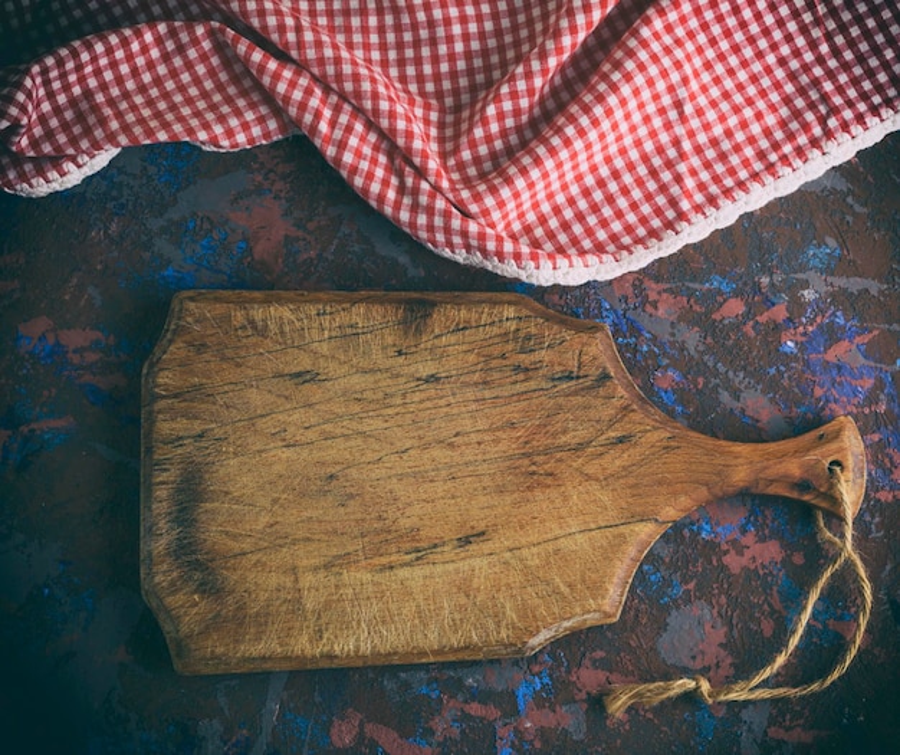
The cutting board handle at (791, 466) is at a depth of 49.4 centimeters.
From the viewpoint of this photo, the wooden cutting board at (411, 476) is 48.6 centimeters away.
At full length, the wooden cutting board at (411, 476) measures close to 37.6 centimeters.
To fit around the wooden cutting board at (411, 476), the fingers should spread 19.0 centimeters.
From one end to the other, the cutting board handle at (791, 466) is roughly 9.1 centimeters.
